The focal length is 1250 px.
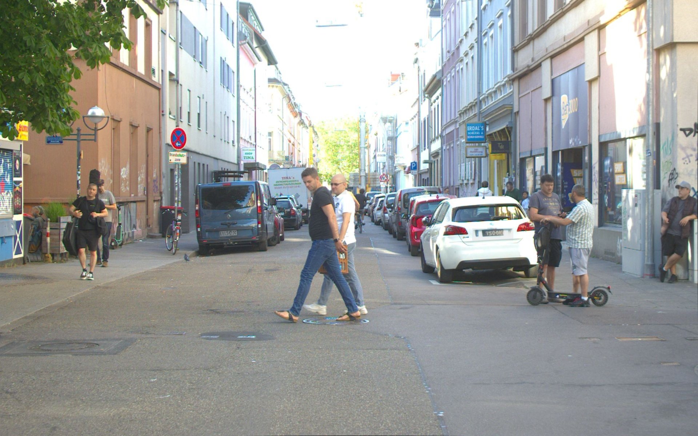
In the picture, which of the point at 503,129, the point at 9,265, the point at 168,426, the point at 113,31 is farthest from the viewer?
the point at 503,129

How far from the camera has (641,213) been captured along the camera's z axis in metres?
21.6

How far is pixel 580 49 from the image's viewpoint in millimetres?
29547

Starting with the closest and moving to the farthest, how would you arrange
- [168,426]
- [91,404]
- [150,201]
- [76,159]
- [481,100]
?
[168,426], [91,404], [76,159], [150,201], [481,100]

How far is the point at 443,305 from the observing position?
17.0 meters

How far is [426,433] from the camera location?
7.93 meters

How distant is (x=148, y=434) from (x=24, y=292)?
10.9m

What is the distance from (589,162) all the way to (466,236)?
10.7 metres

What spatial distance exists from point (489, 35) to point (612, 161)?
25823mm

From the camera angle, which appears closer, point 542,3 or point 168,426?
point 168,426

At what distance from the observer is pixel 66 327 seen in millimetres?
14349

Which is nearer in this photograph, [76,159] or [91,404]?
[91,404]

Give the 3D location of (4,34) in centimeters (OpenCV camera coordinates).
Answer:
(-516, -269, 1881)

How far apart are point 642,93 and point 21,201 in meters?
12.3

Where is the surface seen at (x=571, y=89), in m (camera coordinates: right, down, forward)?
(5.58, -3.05, 30.88)

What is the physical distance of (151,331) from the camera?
1412 centimetres

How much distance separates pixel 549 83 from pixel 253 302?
61.7 ft

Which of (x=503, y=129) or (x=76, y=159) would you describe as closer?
(x=76, y=159)

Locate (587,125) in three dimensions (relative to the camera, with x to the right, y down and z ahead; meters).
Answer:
(5.59, -2.03, 28.97)

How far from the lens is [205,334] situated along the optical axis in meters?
13.6

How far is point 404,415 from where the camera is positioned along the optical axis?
8.65 meters

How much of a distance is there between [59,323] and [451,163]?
5793 cm

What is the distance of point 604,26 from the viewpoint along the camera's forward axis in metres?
26.6
